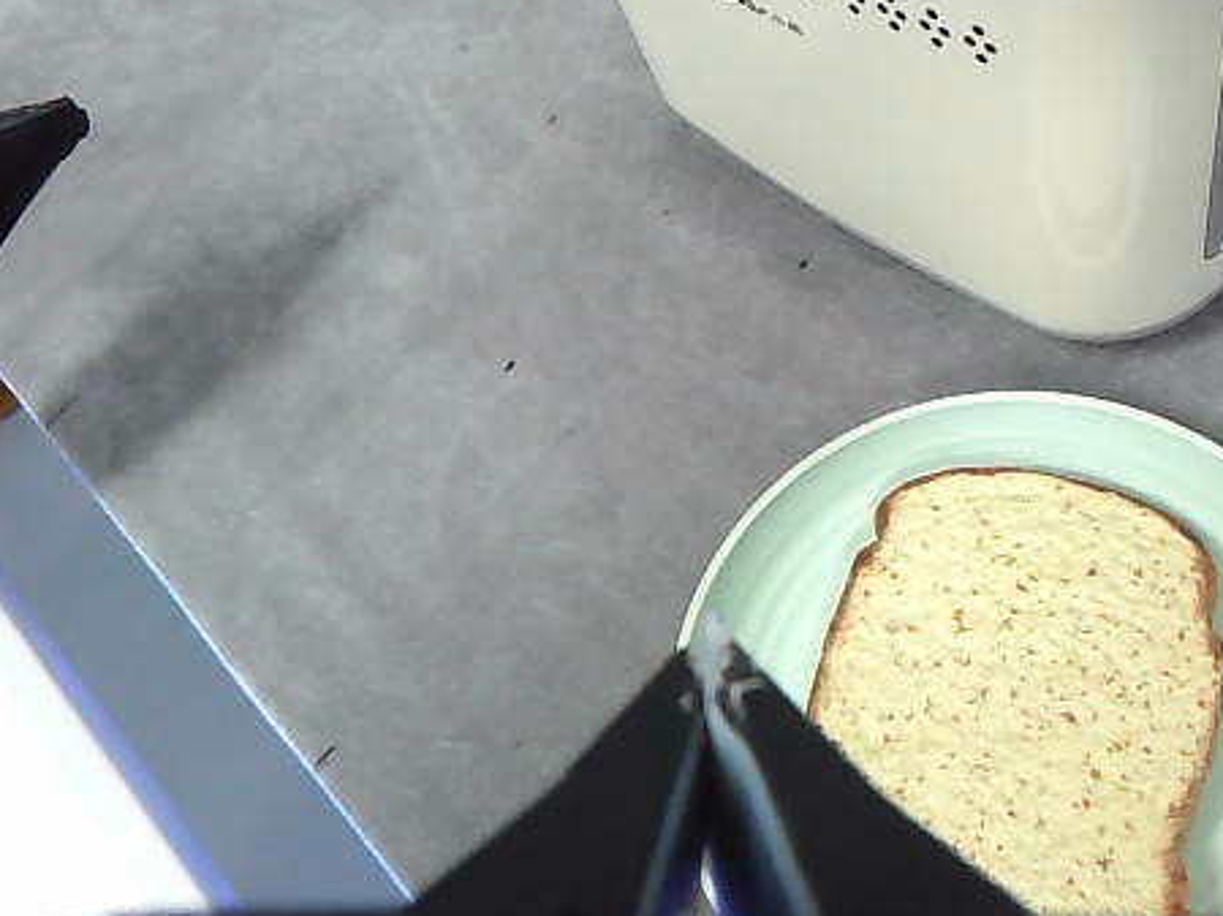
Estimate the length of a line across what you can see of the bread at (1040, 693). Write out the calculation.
Actual size ≈ 11.1 cm
Endpoints: (821, 657), (1215, 723)
Size in the image = √((1215 - 821)² + (723 - 657)²) = 399 px
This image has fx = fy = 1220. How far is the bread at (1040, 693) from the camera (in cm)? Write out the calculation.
Depth = focal length × actual size / size in the image = 1220 × 11.1 / 399 = 33.9 cm
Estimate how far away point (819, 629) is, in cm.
38.7
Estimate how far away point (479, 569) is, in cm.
44.6
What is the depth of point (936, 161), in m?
0.361
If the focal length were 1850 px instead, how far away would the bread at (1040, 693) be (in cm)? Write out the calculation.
Depth = focal length × actual size / size in the image = 1850 × 11.1 / 399 = 51.5 cm
